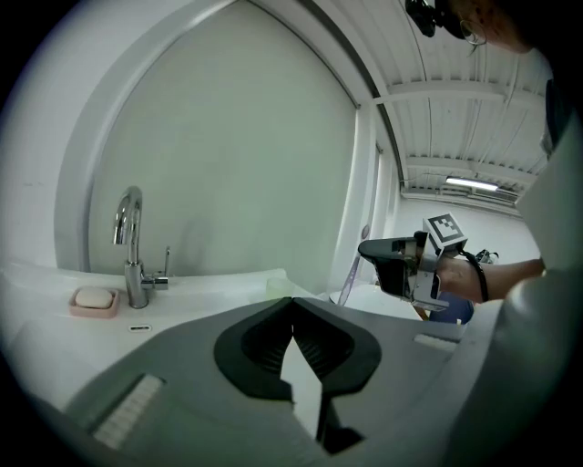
(1) Camera distance of the cup at (279, 285)? In centimeters, please. Reply in plain English.
Solution: Roughly 36.6 centimeters from the viewpoint.
(2) Camera distance of point (327, 287)? In centimeters, please. Reply in plain English.
Solution: Roughly 126.9 centimeters from the viewpoint.
(3) Camera distance of point (313, 292)? In centimeters, please. Reply in plain English.
Solution: Roughly 111.5 centimeters from the viewpoint.
(4) Camera distance of point (379, 298)? In centimeters, please. Reply in plain English.
Solution: Roughly 108.3 centimeters from the viewpoint.
